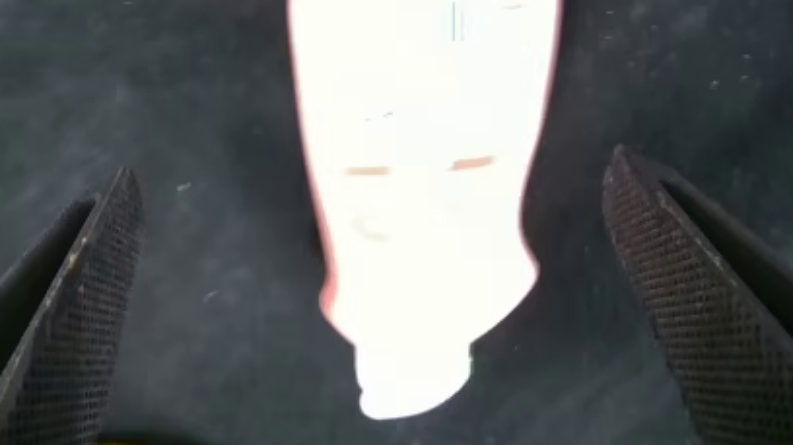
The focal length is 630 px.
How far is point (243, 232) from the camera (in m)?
0.17
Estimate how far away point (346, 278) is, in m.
0.14
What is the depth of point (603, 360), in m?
0.18
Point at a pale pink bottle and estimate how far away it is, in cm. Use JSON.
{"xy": [422, 164], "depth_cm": 13.0}
